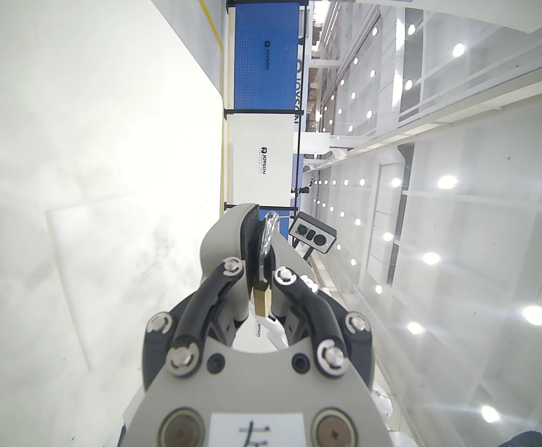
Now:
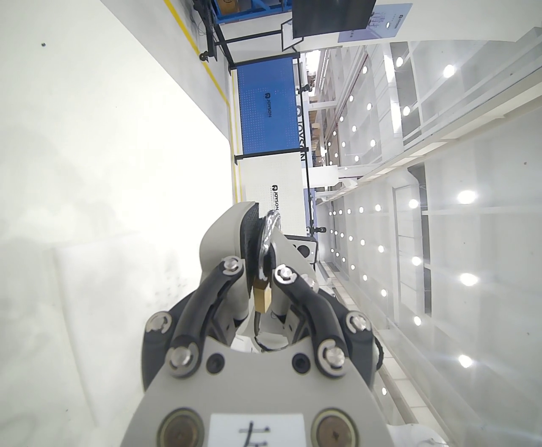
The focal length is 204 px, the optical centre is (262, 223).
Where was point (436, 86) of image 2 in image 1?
[442, 64]
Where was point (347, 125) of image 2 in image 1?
[347, 91]
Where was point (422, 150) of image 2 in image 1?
[416, 130]
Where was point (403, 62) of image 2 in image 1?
[415, 31]
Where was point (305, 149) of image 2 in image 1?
[301, 112]
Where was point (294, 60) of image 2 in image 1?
[302, 6]
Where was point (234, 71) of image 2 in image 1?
[233, 9]
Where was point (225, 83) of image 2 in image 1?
[221, 22]
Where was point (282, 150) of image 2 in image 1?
[276, 110]
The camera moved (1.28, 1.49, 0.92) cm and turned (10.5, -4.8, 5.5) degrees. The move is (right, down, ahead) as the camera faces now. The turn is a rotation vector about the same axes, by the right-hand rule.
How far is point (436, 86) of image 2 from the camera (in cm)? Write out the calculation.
Match in image 1: (442, 64)
Lens distortion: too large to triangulate
Depth ~ 341.8 cm
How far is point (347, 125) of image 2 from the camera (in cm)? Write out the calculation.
Match in image 1: (347, 91)
Lens distortion: small
Corrected for the turn = (347, 91) rotated by (-10.5, 4.8, -5.5) degrees = (348, 128)
Shift in y = 128 - 125 = 3 px, too small to triangulate
Depth ~ 616.8 cm
